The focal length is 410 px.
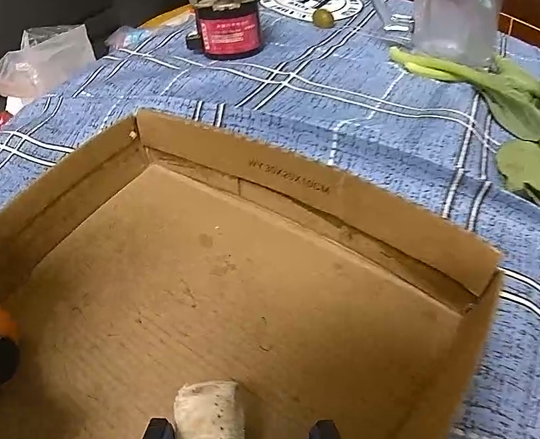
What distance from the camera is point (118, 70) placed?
0.34 metres

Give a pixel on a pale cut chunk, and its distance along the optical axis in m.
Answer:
[210,427], 0.107 m

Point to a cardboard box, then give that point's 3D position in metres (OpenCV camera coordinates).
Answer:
[472, 344], at (0.072, 0.039, 0.126)

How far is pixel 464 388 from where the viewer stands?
0.10m

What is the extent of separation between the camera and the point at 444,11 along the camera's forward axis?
0.30 m

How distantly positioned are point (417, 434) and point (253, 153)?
138 millimetres

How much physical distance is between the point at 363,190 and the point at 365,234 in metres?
0.02

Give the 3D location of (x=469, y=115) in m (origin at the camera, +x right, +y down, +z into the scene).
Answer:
(0.147, -0.085, 0.275)

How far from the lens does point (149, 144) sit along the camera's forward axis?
23.2 cm

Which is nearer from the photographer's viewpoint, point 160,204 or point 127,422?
point 127,422

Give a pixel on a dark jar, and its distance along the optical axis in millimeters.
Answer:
(229, 27), 338 millimeters

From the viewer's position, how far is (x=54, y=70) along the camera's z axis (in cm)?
63.5

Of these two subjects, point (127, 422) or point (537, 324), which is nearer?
point (127, 422)

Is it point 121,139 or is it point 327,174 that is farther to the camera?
point 121,139

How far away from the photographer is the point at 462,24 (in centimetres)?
30.4

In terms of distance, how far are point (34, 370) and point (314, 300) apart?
5.02 inches

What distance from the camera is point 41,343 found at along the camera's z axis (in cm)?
15.8

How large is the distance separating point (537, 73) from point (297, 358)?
406 mm

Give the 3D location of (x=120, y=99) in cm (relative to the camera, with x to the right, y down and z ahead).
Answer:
(-11.2, -9.9, 29.8)

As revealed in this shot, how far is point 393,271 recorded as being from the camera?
0.18m
